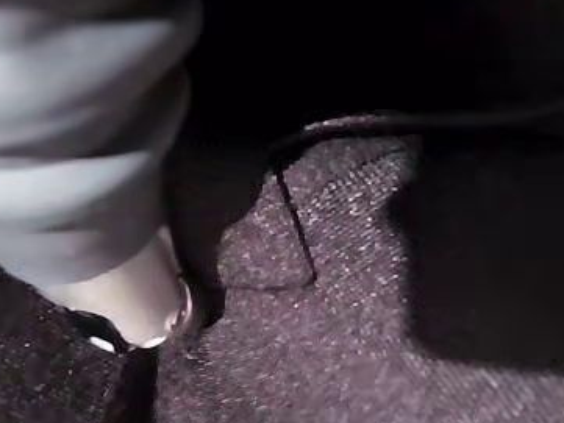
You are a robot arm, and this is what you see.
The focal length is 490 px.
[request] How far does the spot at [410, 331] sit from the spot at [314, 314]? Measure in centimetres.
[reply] 1.7 cm
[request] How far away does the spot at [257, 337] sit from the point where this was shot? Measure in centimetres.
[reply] 9.2 cm
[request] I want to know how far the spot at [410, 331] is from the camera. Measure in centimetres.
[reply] 8.7 cm
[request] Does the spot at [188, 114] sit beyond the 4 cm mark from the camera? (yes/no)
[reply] yes
